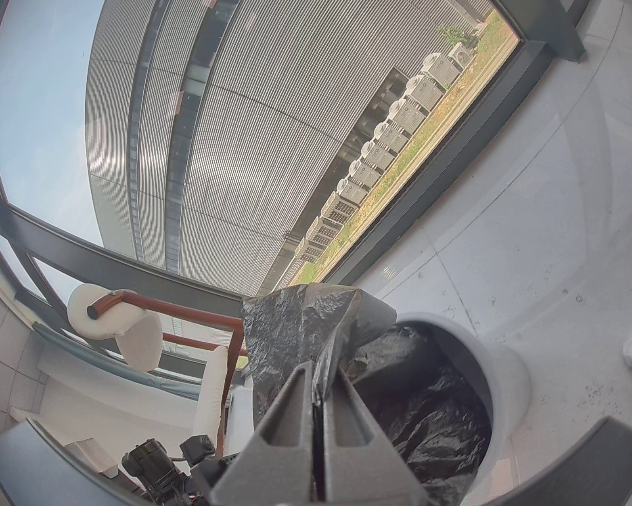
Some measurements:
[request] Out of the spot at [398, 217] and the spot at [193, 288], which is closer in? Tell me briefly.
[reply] the spot at [398, 217]
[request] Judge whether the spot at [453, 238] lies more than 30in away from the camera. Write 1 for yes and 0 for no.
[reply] 0
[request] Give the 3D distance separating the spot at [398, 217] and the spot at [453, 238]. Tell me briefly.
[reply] Straight line: 7.2in.
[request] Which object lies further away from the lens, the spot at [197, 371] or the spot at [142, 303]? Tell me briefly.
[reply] The farther one is the spot at [197, 371].
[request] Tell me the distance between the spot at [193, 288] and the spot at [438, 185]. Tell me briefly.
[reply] It's about 39.1in.
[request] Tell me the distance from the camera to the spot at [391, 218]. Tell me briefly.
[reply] Maybe 24.8in.
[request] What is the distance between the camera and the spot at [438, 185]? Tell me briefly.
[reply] 20.4in.
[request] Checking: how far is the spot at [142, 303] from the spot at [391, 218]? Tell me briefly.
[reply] 27.6in or so.
